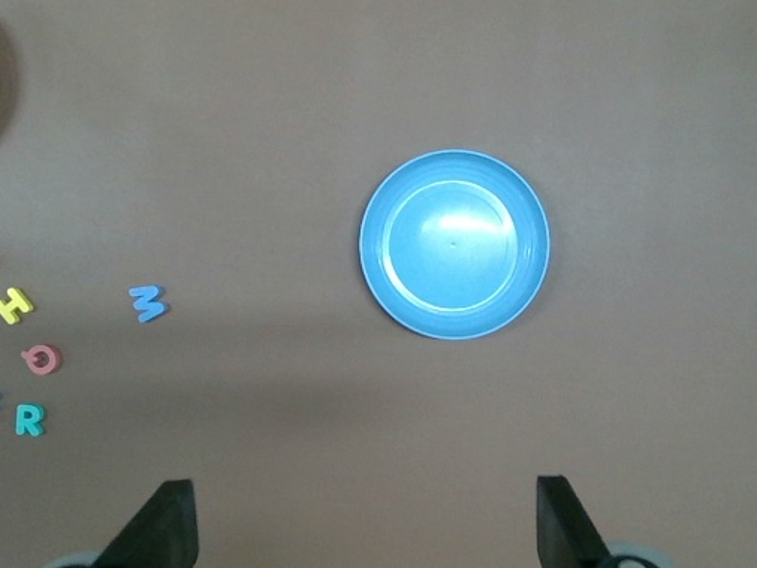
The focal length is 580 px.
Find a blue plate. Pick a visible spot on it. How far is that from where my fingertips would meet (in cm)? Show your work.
Where the fingertips would meet: at (367, 484), depth ≈ 16.4 cm
Blue plate: at (454, 235), depth ≈ 62.2 cm
Forward = object depth - fingertip depth = 62.2 - 16.4 = 45.8 cm
Right of the fingertips ≈ 6.3 cm
Down from the fingertips ≈ -10.2 cm
Distance = √(forward² + right² + down²) = √(45.8² + 6.3² + (-10.2)²) = 47.3 cm
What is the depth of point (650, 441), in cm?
63.1
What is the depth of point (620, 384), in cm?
62.9
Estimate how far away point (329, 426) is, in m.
0.634
